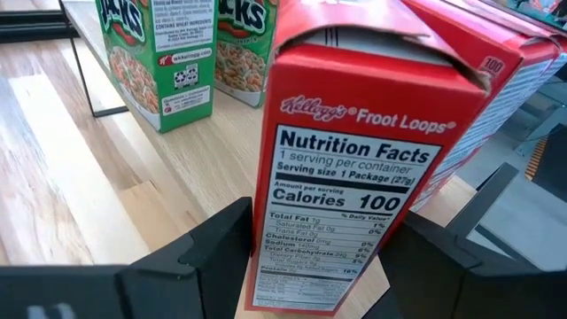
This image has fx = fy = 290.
| Aim at the red box located at (508, 48) image vertical direction | up |
| TCP delta to the green box located at (246, 16) (m) | left by 0.040, then up by 0.081, then forward by 0.128 |
| left/right shift for the red box located at (508, 48) (m) | right by 0.062 |
| the red box located at (508, 48) z distance from camera (m) | 0.093 |
